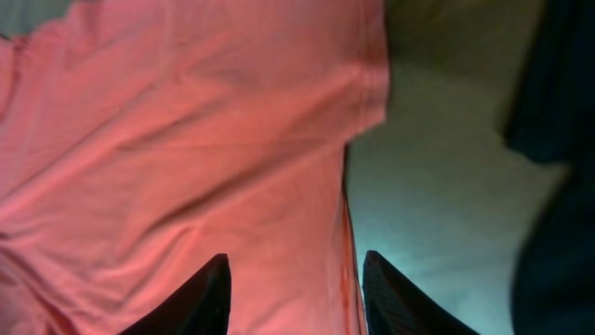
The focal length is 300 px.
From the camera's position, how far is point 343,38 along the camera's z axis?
22.6 centimetres

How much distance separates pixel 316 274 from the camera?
25.5 centimetres

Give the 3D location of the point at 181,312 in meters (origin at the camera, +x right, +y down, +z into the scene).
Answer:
(-0.023, 0.029, 0.060)

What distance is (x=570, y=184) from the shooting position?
0.18 m

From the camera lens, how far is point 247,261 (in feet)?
0.92

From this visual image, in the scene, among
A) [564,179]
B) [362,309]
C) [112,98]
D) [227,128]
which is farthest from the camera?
[112,98]

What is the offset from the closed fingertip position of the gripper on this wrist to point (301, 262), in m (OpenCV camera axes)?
(0.006, 0.048, 0.164)

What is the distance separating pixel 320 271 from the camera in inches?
9.98

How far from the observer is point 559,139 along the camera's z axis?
18.2cm

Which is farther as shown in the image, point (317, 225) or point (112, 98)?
point (112, 98)

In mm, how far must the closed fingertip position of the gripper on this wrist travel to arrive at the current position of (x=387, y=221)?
151

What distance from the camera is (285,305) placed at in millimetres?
270

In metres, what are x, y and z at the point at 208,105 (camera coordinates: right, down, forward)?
(-0.079, -0.056, 0.277)

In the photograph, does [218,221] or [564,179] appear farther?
[218,221]

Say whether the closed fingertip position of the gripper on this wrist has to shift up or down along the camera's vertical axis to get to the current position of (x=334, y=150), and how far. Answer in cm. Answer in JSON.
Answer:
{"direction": "up", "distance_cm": 4.7}

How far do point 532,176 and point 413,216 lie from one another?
0.08 metres

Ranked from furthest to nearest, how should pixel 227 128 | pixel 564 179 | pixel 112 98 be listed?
pixel 112 98 > pixel 227 128 > pixel 564 179

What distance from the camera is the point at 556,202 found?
188 millimetres

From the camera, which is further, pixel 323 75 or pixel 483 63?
pixel 323 75

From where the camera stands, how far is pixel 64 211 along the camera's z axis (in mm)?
375

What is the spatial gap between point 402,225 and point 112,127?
31.0cm

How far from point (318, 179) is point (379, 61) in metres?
0.10

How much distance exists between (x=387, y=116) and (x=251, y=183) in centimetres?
12.8

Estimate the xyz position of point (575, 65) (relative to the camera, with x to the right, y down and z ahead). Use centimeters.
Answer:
(16.4, -5.9, 17.6)

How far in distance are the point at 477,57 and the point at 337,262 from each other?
0.18 metres

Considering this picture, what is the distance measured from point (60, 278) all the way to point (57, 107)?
8.79 inches

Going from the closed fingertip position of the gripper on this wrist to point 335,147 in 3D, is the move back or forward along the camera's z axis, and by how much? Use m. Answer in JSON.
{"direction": "forward", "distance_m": 0.143}
